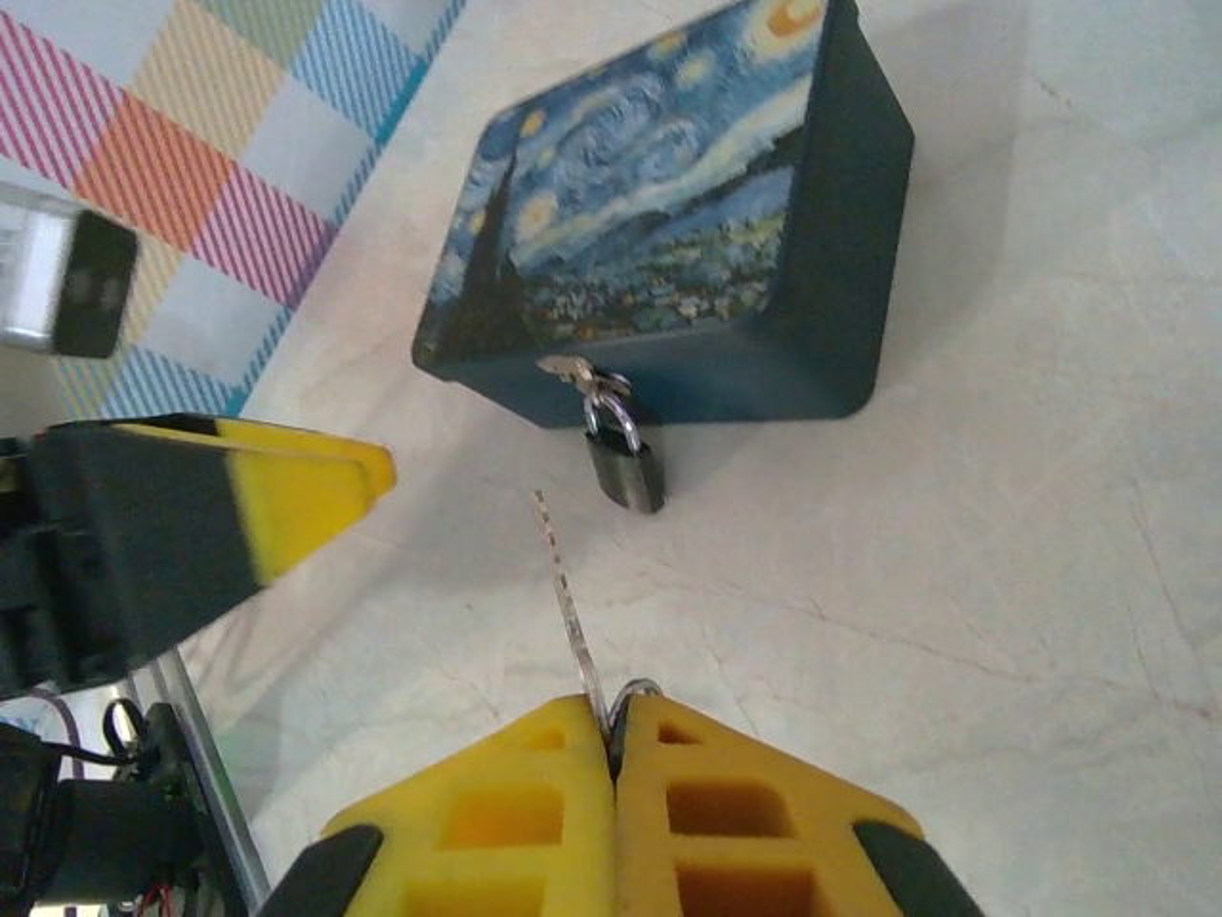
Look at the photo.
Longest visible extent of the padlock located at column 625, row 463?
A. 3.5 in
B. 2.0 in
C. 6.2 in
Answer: B. 2.0 in
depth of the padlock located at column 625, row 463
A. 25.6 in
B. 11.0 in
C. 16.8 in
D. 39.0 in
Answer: B. 11.0 in
